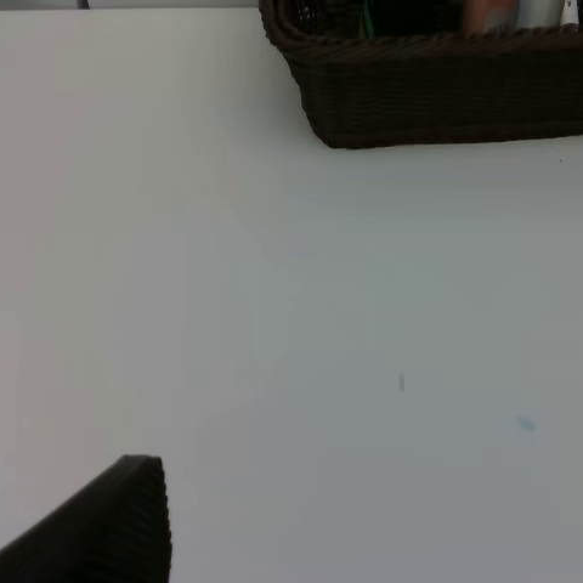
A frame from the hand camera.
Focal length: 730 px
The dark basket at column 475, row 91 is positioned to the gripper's right.
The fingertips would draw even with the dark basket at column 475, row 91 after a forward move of 401 mm.
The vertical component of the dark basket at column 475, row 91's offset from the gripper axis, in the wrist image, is 9 mm up.
